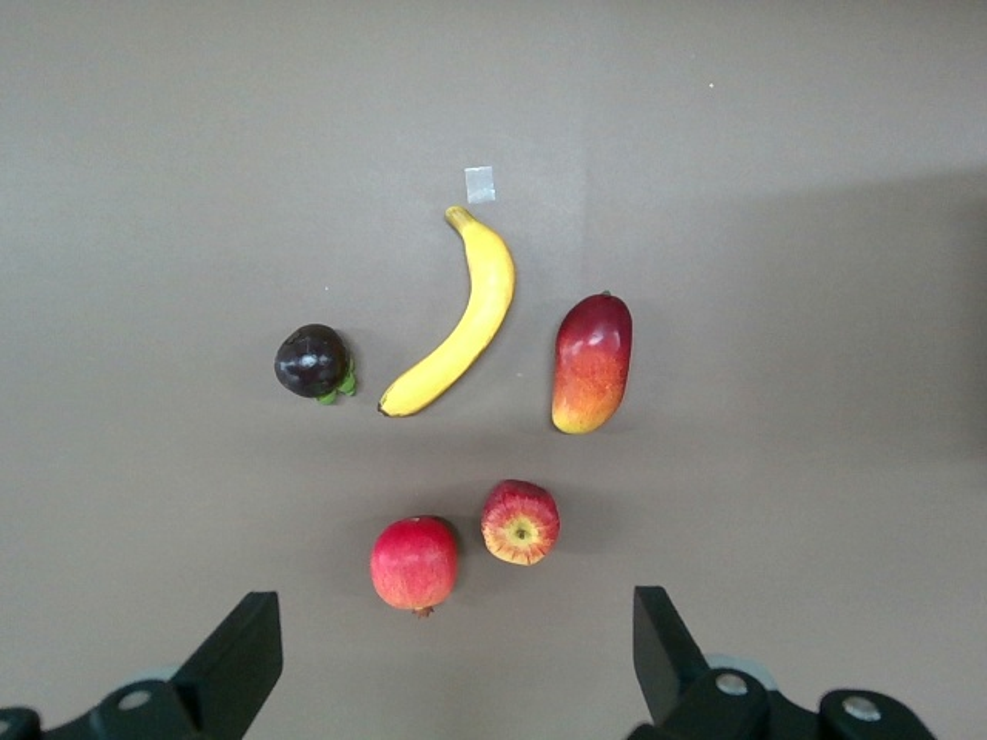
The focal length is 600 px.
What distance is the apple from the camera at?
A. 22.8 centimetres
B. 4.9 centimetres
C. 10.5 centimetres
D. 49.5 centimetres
D.

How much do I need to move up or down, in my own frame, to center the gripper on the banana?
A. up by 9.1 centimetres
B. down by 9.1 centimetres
A.

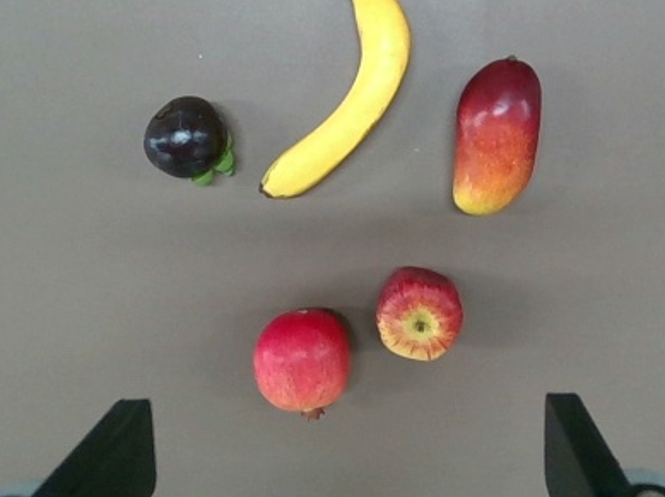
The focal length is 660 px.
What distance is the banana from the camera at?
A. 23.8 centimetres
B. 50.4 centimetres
B.

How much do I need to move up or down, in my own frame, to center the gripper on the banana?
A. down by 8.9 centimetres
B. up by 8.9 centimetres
B.

